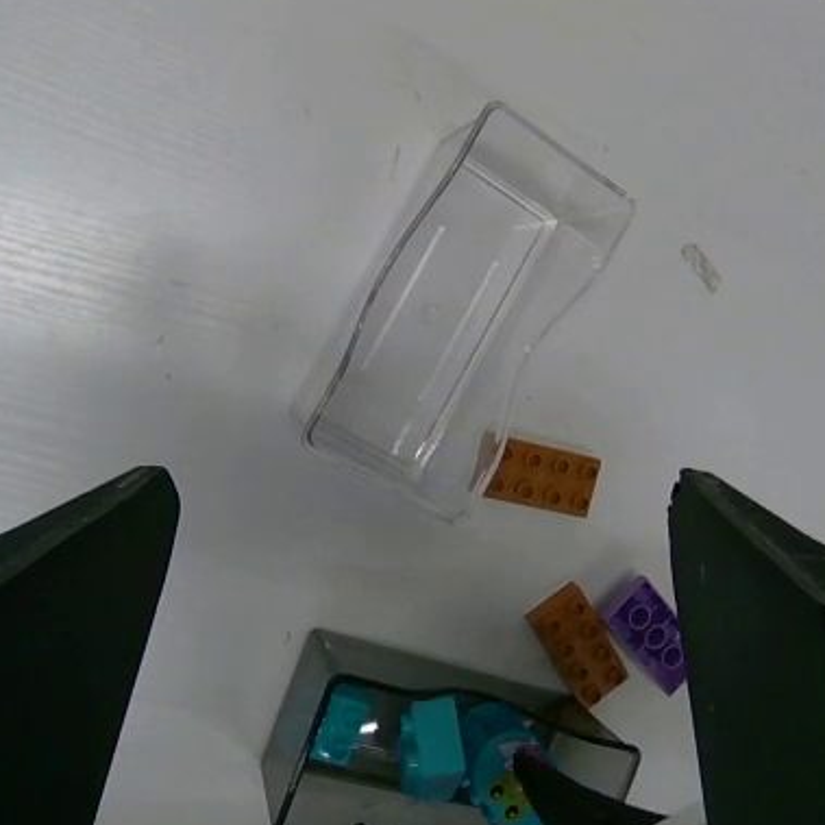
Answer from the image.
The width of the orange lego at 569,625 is 0.033m.
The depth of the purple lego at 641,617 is 0.446m.
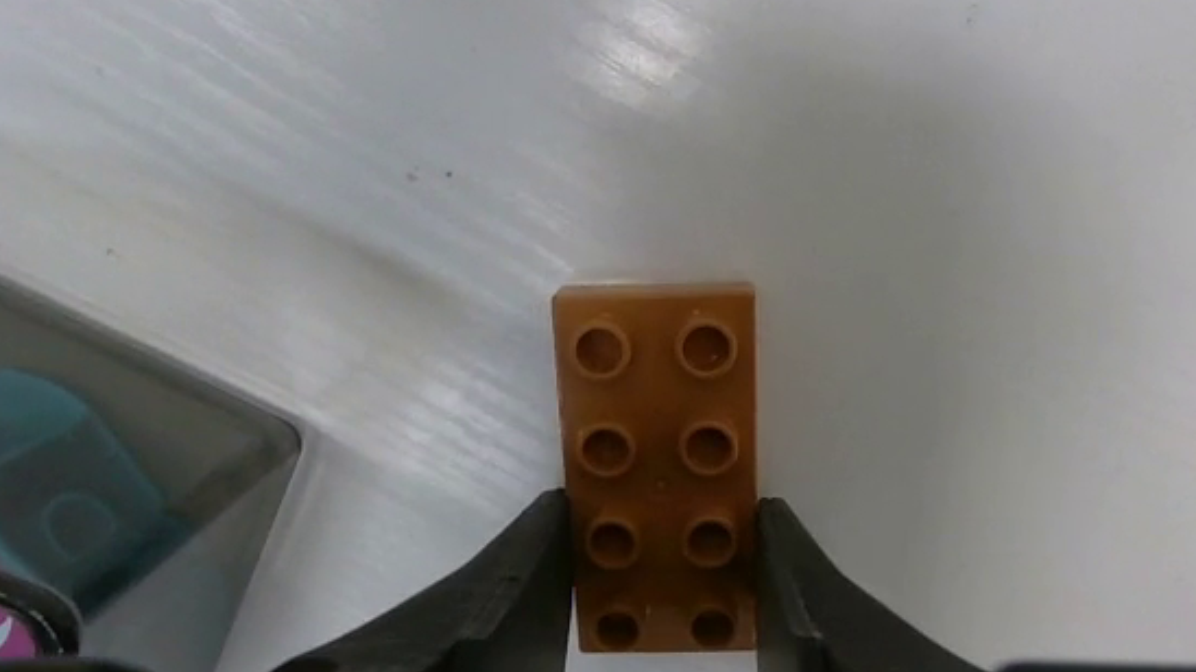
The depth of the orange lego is 0.130m.
